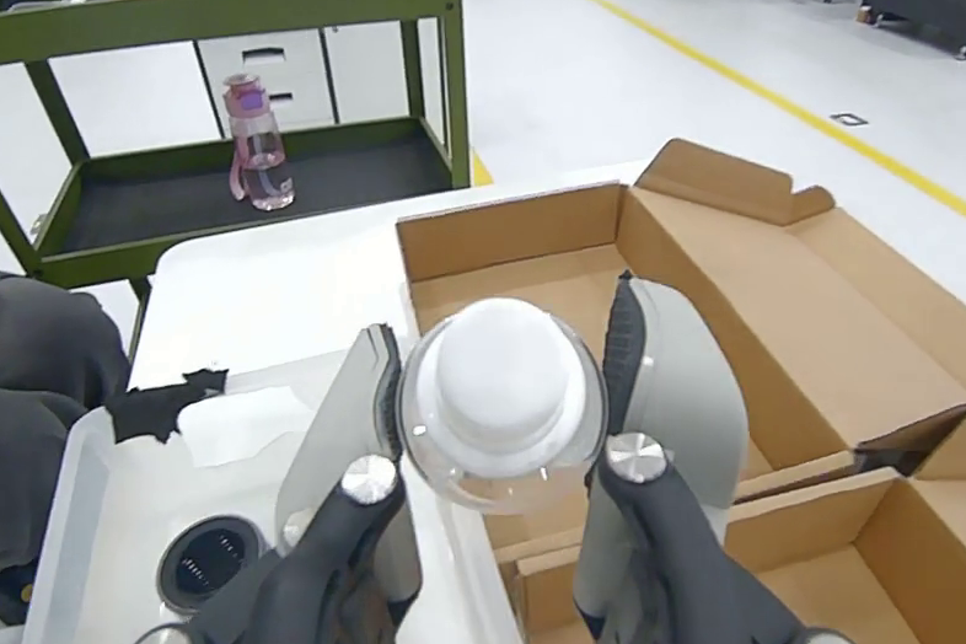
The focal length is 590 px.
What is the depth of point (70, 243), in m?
0.923
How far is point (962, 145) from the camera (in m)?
2.089
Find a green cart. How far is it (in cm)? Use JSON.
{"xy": [119, 210], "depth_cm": 100.3}
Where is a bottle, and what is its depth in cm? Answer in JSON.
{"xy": [262, 178], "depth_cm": 100.1}
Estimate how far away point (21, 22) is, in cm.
63.7
